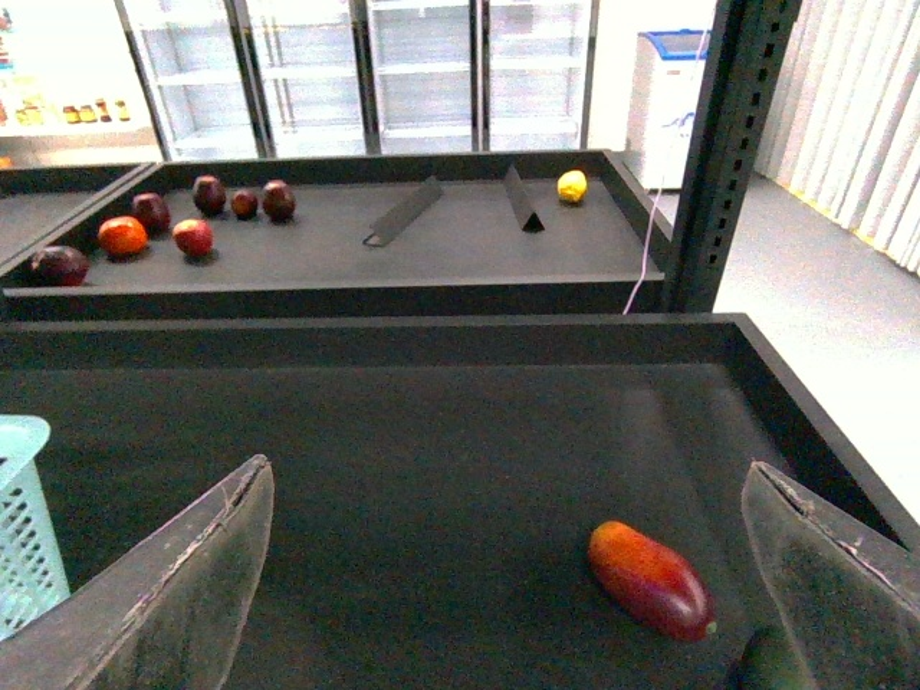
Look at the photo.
the apple at (193,236) how wide
I need it in inches.
2.8 inches.

Identify whichever of the basket at (33,581) and the apple at (193,236) lies farther from the camera.
The apple.

Would you say the elongated orange-red fruit at (647,575) is wider than 1.3 inches?
Yes.

